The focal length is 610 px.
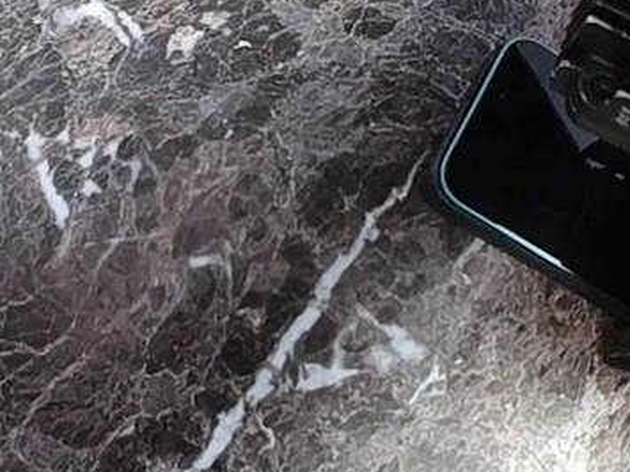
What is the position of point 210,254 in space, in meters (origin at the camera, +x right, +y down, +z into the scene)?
(-0.035, 0.006, 0.204)

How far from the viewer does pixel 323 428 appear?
0.20m

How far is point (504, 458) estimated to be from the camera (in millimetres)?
195

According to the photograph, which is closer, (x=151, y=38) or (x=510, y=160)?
(x=510, y=160)

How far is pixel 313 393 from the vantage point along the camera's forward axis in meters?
0.20

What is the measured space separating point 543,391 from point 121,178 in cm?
16.7

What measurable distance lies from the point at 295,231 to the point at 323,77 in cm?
5.8

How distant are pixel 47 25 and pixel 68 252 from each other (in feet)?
0.30

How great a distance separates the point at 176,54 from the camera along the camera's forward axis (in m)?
0.22

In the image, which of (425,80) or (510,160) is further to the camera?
(425,80)

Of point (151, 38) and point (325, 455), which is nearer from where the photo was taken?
point (325, 455)

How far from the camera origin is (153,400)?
0.637 ft

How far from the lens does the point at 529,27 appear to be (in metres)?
0.23

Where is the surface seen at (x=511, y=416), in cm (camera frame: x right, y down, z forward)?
(6.8, 6.2, 19.8)

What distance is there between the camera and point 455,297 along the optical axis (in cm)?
20.5

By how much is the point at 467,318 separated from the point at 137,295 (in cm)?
11.3

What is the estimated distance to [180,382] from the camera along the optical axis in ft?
0.64

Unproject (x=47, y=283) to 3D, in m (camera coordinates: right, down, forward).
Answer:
(-0.094, 0.016, 0.199)

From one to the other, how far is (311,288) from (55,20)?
0.477 feet

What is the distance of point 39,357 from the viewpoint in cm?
19.5

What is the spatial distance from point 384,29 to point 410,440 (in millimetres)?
150
